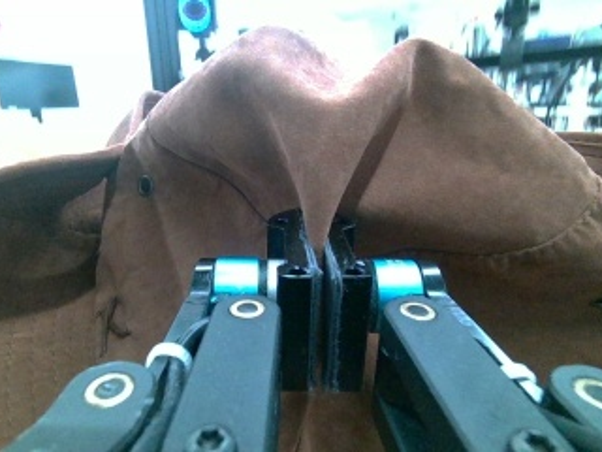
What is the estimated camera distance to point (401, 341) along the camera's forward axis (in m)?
0.069

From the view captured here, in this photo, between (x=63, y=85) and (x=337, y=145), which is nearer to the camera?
(x=337, y=145)

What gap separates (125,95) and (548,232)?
12.761 ft

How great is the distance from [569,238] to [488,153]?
0.113ft

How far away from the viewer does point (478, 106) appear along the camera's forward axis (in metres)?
0.125

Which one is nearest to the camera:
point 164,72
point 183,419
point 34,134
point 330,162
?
point 183,419

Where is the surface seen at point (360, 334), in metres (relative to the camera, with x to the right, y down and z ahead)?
(0.013, 0.023, 0.090)

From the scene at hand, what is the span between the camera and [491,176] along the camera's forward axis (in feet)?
0.420

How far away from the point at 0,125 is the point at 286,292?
3332 millimetres

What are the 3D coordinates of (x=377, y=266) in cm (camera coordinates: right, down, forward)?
(1.6, 0.9, 8.9)

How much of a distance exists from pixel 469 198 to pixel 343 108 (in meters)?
0.048

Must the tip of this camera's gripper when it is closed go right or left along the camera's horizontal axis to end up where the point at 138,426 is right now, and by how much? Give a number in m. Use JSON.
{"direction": "left", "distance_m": 0.022}

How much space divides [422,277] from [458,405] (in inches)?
1.38

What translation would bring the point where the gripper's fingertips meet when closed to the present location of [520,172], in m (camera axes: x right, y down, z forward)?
(0.065, -0.023, 0.016)

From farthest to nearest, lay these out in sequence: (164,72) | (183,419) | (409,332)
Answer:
(164,72) > (409,332) > (183,419)

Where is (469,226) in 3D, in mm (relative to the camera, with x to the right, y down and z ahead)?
(50, 0, 127)

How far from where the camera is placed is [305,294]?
85mm

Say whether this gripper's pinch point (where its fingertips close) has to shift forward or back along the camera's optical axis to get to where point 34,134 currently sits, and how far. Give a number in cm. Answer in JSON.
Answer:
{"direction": "forward", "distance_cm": 268.0}

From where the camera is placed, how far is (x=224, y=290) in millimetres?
84

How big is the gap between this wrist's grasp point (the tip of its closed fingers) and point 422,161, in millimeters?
47

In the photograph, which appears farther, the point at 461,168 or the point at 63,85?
the point at 63,85

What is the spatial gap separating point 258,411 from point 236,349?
1.3cm

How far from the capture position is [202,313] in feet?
0.256

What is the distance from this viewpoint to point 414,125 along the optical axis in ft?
0.417

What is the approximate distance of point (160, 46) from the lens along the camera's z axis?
1354mm

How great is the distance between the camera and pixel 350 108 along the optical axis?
0.356 feet
